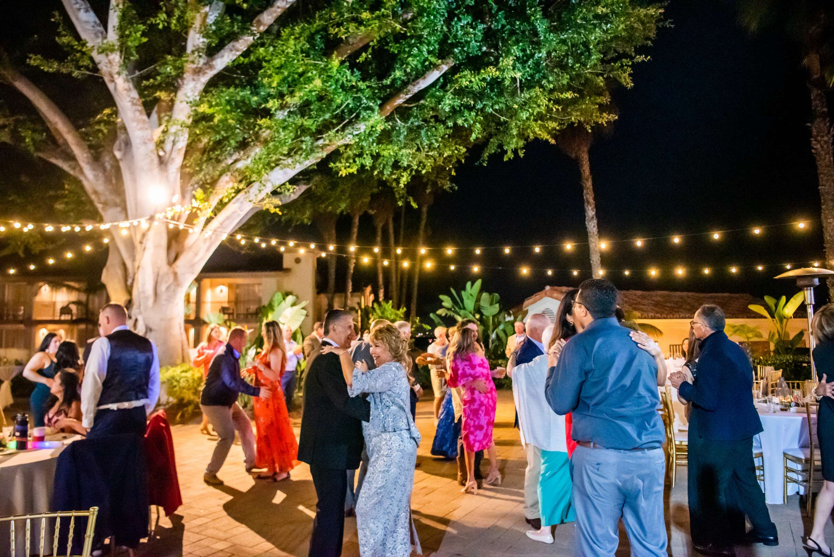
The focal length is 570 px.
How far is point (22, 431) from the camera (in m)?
4.547
